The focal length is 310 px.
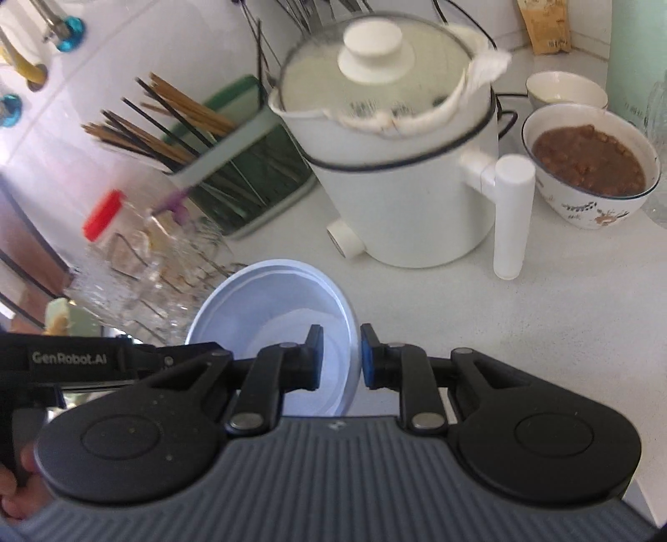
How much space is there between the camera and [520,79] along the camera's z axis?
0.409 meters

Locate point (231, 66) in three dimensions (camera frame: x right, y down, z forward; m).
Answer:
(-0.150, -0.269, 0.357)

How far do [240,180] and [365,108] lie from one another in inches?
9.26

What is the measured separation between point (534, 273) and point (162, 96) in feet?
1.303

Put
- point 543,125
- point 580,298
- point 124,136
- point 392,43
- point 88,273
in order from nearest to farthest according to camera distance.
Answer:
point 392,43
point 580,298
point 543,125
point 124,136
point 88,273

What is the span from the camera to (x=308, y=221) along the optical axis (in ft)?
1.279

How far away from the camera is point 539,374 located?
0.618 feet

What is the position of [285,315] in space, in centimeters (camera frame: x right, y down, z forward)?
(-3.2, 3.5, 18.2)

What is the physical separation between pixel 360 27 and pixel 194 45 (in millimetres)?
287

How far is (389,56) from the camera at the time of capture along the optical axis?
178mm

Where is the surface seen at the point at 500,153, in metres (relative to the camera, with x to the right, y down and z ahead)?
(0.200, -0.128, 0.329)

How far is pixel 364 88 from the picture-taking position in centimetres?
19.3

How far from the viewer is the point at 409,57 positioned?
0.187m

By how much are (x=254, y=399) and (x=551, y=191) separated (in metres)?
0.267

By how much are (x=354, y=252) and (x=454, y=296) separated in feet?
0.337

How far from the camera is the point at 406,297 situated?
27.6 centimetres

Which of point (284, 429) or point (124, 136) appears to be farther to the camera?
point (124, 136)

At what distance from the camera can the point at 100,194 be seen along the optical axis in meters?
0.380

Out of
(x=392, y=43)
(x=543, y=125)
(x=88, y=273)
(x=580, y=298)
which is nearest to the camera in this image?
(x=392, y=43)

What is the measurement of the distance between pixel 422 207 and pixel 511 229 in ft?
0.217

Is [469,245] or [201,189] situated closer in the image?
[469,245]

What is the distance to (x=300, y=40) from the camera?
337 mm
